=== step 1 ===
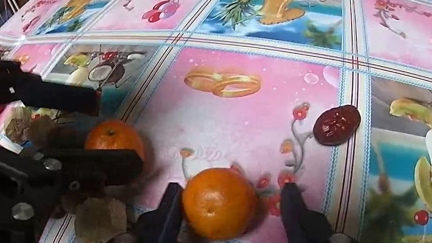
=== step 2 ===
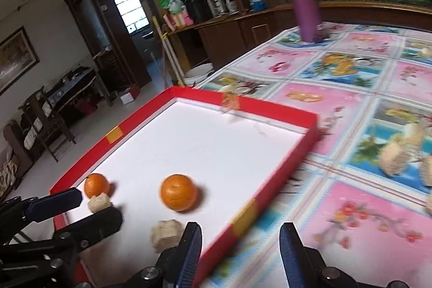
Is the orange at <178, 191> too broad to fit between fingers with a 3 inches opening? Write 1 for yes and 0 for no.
0
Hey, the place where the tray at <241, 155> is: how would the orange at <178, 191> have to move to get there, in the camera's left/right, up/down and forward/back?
right 2.1 inches, up 1.3 inches, forward 2.0 inches
